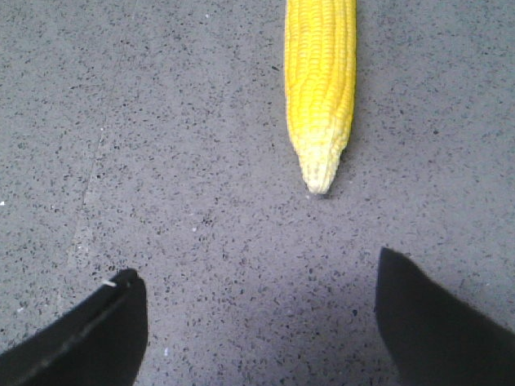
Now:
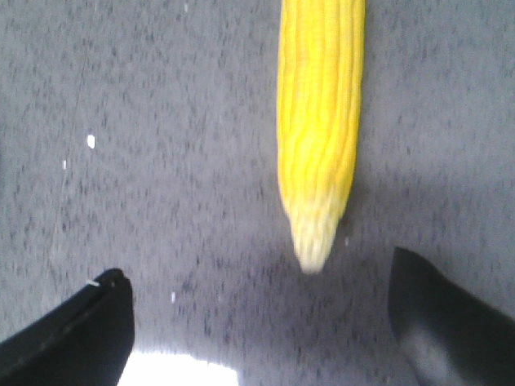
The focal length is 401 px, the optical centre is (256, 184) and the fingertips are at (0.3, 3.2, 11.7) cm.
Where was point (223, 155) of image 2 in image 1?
[238, 120]
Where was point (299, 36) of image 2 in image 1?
[301, 13]
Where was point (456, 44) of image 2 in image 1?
[436, 34]
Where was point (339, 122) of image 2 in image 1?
[337, 72]
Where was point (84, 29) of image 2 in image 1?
[123, 32]
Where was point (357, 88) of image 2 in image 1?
[351, 51]
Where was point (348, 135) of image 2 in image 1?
[346, 81]
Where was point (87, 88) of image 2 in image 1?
[124, 73]
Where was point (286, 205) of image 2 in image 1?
[294, 140]
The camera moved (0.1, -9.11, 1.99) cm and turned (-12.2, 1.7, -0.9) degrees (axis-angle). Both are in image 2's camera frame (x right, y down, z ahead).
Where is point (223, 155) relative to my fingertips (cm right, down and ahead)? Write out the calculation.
In image 1: (238, 120)
Lens distortion: small
With the camera's turn undone = (238, 120) rotated by (12.2, -1.7, 0.9) degrees = (226, 27)
Disparity in y = 27 - 155 = -128 px
Pixels from centre = 27 - 184 = -157 px
Depth = (focal length * move down - pixels from centre * move ahead) / disparity = (401 * (-9.11) - (-157) * 1.99) / (-128) = (-3653.11 - (-312.43)) / (-128) = -3340.68 / (-128) = 26.1 cm
Right of the camera = (x - centre x) * depth / focal length = (223 - 256) * 26.1 / 401 = -2.1 cm
Down from the camera = (y - centre y) * depth / focal length = (155 - 184) * 26.1 / 401 = -1.9 cm
From the fingertips = (right, down, depth) - fingertips = (-2.1, -1.9, 26.1) - (0.3, 3.2, 11.7) = (-2.4, -5.1, 14.4) cm
Between the fingers? no
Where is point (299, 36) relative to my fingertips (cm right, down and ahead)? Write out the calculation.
In image 1: (301, 13)
Lens distortion: small
With the camera's turn undone = (301, 13) rotated by (12.2, -1.7, 0.9) degrees = (298, -98)
Disparity in y = -98 - 36 = -134 px
Pixels from centre = -98 - 184 = -282 px
Depth = (focal length * move down - pixels from centre * move ahead) / disparity = (401 * (-9.11) - (-282) * 1.99) / (-134) = (-3653.11 - (-561.18)) / (-134) = -3091.93 / (-134) = 23.1 cm
Right of the camera = (x - centre x) * depth / focal length = (299 - 256) * 23.1 / 401 = 2.5 cm
Down from the camera = (y - centre y) * depth / focal length = (36 - 184) * 23.1 / 401 = -8.5 cm
From the fingertips = (right, down, depth) - fingertips = (2.5, -8.5, 23.1) - (0.3, 3.2, 11.7) = (2.2, -11.7, 11.4) cm
Between the fingers? no
